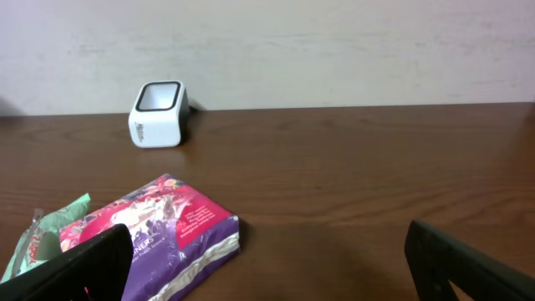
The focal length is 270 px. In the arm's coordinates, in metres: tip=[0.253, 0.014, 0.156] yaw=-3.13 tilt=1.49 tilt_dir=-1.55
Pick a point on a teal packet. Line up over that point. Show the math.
Teal packet: pixel (38, 249)
Where the gripper would land: below the image
Error right in the image: about -0.216 m
Error up in the image: about 0.104 m
Image right, in the arm's axes = (cos(yaw), sin(yaw)) = (cos(-3.13), sin(-3.13)) = (-1.000, -0.012)
Image up, in the arm's axes = (-sin(yaw), cos(yaw)) = (0.012, -1.000)
Move = error right * image right + error up * image up = -0.216 * (-1.000, -0.012) + 0.104 * (0.012, -1.000) = (0.217, -0.101) m
New position = tip + move = (0.253, 0.014) + (0.217, -0.101) = (0.470, -0.087) m
Distance to move = sqrt(0.217^2 + (-0.101)^2) = 0.239 m
Lined up before moving (within 0.02 m)? 0.239 >= 0.02, so no
